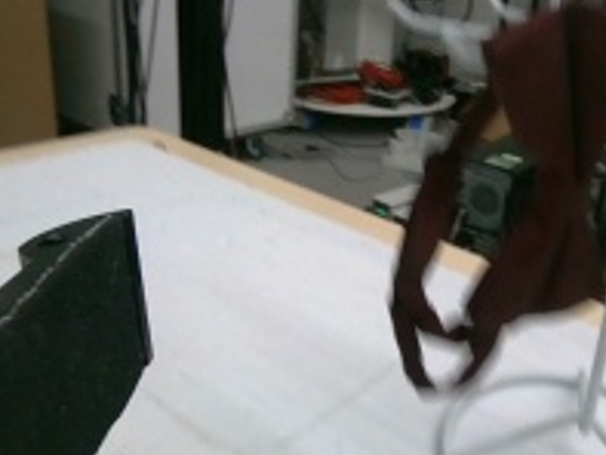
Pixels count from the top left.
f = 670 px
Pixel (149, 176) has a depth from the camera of 0.67 metres.
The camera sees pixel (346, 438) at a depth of 0.34 metres.
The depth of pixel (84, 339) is 0.08 metres.
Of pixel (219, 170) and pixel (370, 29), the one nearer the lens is pixel (219, 170).
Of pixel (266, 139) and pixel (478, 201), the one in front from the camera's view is pixel (478, 201).
